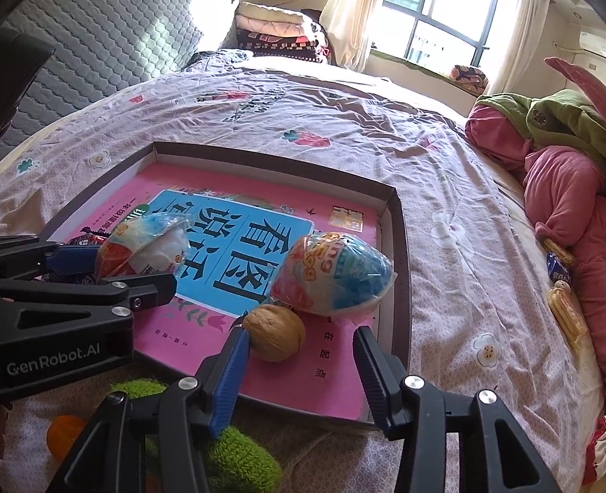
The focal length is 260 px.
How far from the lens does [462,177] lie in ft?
1.307

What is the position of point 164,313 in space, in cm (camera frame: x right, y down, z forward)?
(-8.9, 4.1, 14.5)

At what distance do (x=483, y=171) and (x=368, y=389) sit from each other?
0.563m

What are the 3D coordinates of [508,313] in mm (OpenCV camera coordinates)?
(209, 63, 194)

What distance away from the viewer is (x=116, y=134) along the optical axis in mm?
321

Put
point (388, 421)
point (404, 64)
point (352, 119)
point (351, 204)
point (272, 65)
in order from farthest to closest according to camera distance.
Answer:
point (404, 64) → point (272, 65) → point (352, 119) → point (351, 204) → point (388, 421)

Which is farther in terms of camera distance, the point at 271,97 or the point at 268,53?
the point at 268,53

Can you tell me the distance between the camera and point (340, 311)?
0.424 ft

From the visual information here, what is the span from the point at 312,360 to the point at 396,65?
111.05 inches

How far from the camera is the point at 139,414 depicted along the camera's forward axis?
0.055m

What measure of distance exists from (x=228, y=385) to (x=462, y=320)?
0.185 metres

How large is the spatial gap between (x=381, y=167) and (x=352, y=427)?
0.336m

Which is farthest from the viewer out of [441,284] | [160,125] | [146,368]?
[160,125]

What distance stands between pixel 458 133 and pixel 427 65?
2719 millimetres

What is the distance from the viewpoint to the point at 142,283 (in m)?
0.110

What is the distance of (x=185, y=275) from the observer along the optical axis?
16.9cm

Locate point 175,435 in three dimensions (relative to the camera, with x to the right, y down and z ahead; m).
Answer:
(-0.033, 0.047, 0.046)

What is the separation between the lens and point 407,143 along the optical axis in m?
0.446

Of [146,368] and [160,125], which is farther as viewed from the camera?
[160,125]

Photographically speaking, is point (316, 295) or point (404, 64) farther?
point (404, 64)

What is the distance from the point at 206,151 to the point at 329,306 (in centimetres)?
23.5

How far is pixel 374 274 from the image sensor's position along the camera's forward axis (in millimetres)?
124

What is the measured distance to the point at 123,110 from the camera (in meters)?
0.408
